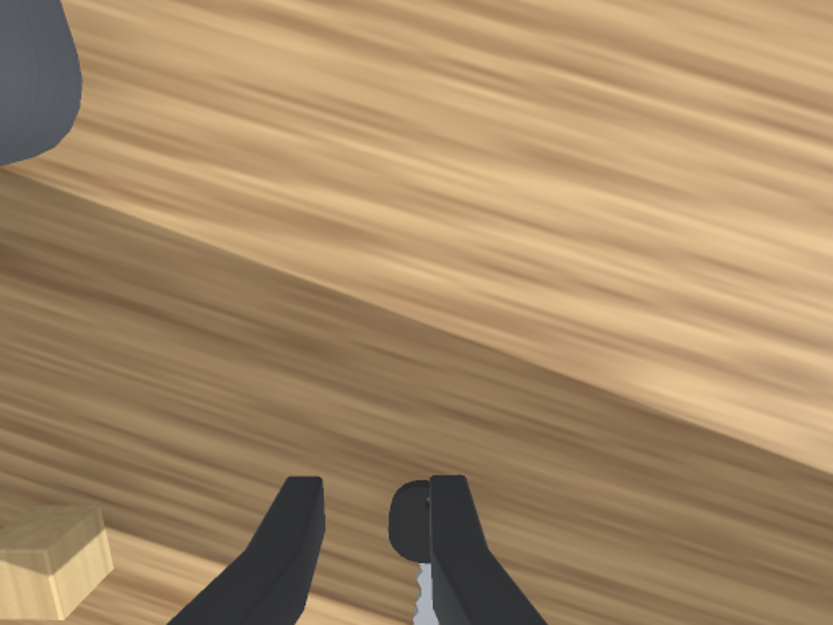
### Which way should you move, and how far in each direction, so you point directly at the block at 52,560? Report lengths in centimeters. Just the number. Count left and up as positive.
8.3, -2.0

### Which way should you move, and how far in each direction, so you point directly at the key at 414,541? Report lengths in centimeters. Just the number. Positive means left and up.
-0.9, -2.0

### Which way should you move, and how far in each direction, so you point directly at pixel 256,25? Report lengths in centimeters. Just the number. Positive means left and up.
2.7, 10.7

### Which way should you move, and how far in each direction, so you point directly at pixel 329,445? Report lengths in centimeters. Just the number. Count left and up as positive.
1.4, 0.5

